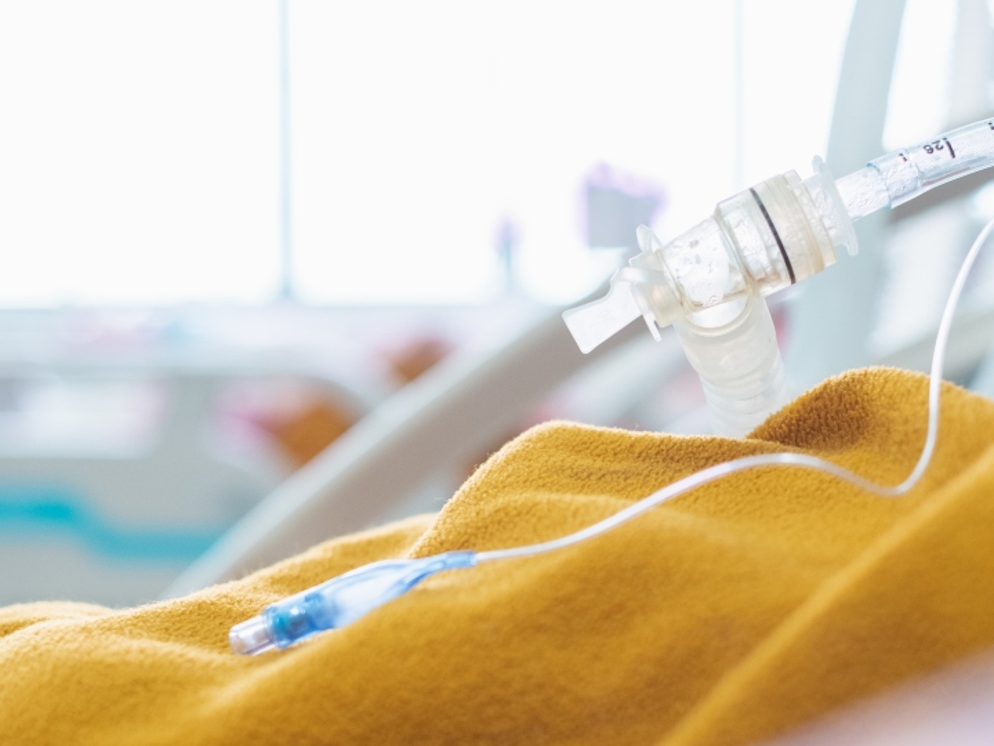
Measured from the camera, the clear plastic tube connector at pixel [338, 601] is 28.6 cm away.
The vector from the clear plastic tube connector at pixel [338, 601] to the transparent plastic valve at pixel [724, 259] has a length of 12.3 cm.
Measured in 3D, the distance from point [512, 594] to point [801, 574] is 5.6 cm.
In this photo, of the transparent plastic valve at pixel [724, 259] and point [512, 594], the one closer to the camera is point [512, 594].
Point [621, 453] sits 32.6 cm from the camera.
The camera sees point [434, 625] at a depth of 27.6 cm.
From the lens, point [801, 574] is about 27.3 cm away.
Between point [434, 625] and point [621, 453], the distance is 7.2 cm.
